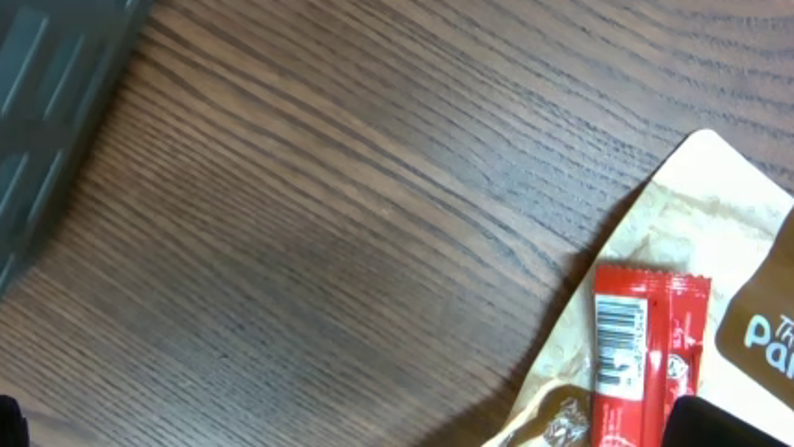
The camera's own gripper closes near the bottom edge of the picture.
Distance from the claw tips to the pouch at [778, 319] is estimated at 181 mm.
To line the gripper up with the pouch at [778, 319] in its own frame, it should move 148 mm to the right and 45 mm down.
